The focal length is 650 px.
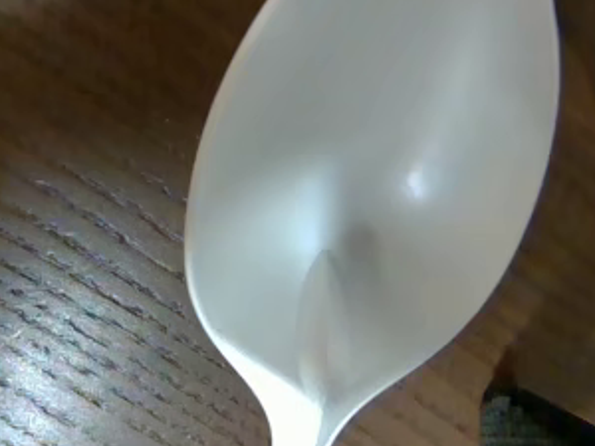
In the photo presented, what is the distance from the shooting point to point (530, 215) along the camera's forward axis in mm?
85

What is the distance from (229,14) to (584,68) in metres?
0.04

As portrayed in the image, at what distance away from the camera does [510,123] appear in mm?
80

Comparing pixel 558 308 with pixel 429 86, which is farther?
pixel 558 308

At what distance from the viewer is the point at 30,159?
2.95 inches

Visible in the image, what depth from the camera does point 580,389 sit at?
0.11 metres

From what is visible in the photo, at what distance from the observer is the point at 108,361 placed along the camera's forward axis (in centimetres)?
9.0

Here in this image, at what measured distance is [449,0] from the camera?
0.07 metres

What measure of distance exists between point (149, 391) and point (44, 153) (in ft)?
0.13

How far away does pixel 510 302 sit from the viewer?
0.10 metres

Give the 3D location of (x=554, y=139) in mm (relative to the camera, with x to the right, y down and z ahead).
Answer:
(31, -10, 86)

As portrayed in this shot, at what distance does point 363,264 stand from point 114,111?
0.04 metres

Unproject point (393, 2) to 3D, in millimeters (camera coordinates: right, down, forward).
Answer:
(10, -24, 72)

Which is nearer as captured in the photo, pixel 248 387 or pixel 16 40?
pixel 16 40

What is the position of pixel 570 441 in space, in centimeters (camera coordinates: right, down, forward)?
(3.0, 2.5, 8.2)

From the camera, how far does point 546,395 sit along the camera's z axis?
0.345 ft

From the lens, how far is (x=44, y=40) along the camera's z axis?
0.07 meters

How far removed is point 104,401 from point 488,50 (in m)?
0.07

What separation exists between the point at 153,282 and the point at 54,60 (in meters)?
0.03

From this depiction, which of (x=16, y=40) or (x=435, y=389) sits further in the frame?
(x=435, y=389)

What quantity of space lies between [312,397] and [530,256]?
1.37 inches
